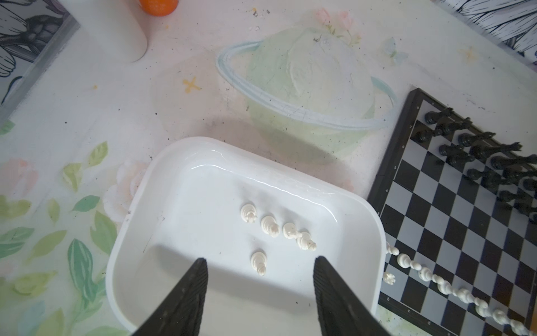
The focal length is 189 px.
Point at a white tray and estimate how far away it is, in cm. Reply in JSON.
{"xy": [186, 232], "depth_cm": 22.5}
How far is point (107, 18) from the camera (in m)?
0.19
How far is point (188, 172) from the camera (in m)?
0.23
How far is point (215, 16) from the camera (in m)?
0.27
